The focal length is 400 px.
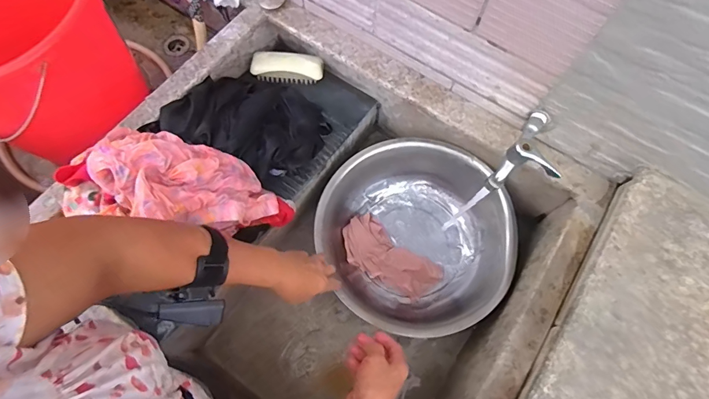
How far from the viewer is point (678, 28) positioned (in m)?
0.37

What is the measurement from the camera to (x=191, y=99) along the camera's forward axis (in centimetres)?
62.5

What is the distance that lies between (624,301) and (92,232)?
1.843 feet

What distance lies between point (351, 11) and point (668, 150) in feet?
1.57

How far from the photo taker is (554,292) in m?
0.53

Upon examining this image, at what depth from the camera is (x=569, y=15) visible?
16.81 inches

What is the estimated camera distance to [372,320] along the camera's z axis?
615mm

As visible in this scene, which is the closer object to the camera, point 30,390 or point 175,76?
point 30,390

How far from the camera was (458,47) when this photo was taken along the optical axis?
0.56 metres

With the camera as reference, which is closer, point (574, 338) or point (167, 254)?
point (167, 254)

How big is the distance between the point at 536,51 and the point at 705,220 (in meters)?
0.30

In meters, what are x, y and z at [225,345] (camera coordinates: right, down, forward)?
(-0.226, 0.255, 0.690)

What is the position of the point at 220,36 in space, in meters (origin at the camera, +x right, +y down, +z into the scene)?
(-0.225, -0.273, 0.663)

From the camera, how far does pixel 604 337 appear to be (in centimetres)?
45.6

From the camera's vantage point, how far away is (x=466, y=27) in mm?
520

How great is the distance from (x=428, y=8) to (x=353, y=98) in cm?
25.3

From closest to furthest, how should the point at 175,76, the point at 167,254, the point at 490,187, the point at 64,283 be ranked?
the point at 64,283 < the point at 167,254 < the point at 490,187 < the point at 175,76

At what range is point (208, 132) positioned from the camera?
23.67 inches

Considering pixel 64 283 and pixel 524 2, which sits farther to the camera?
pixel 524 2

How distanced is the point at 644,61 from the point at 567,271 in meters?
0.27

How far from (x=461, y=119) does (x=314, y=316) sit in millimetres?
420

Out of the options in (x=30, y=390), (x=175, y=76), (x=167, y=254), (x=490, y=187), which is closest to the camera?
(x=30, y=390)

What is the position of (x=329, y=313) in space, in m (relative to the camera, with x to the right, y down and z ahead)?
(-0.044, 0.204, 0.707)
